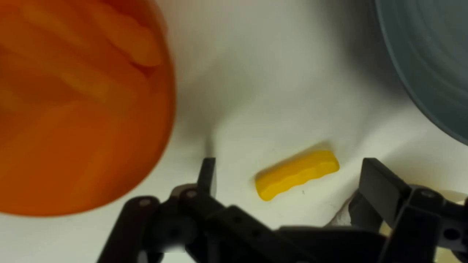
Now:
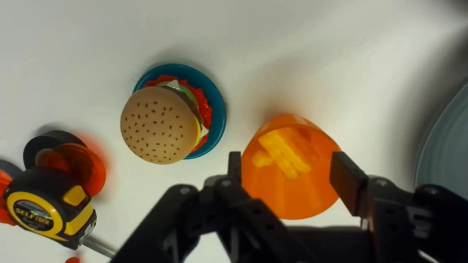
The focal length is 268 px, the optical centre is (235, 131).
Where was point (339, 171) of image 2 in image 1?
on the gripper
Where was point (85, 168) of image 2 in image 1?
out of view
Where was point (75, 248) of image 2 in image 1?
out of view
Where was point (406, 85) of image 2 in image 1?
out of view
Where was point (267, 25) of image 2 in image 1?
out of view
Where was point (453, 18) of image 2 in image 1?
out of view
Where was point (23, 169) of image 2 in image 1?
out of view
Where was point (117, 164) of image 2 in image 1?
out of view
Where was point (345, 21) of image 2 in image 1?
out of view
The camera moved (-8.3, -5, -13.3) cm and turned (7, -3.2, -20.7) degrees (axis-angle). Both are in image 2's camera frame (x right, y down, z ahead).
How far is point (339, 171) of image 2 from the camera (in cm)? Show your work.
Same point in image 1: it moves with the camera, so can't triangulate
Estimated depth ≈ 15.3 cm
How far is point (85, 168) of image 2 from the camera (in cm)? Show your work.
Same point in image 1: out of view, so can't triangulate
Estimated depth ≈ 29.1 cm
